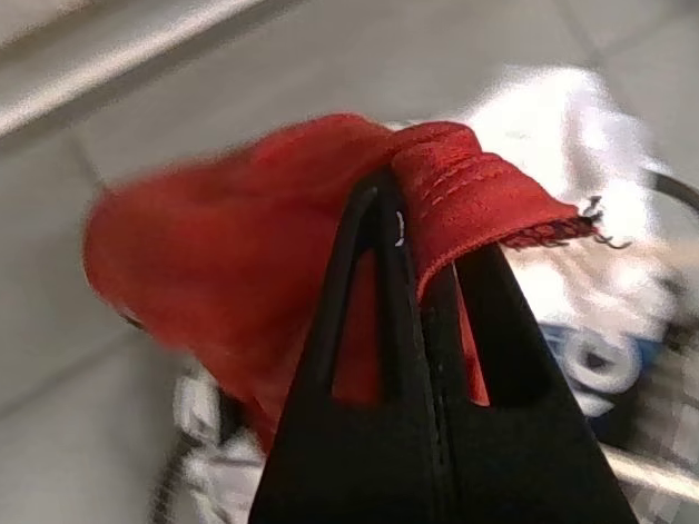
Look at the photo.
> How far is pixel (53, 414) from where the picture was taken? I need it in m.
0.842 m.
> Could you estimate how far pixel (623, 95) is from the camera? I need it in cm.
103.6 cm.
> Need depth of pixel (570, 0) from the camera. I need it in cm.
106.1 cm.
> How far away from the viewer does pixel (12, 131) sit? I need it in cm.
84.9 cm.
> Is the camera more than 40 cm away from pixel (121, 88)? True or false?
True.
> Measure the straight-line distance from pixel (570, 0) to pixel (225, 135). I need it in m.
0.558 m.
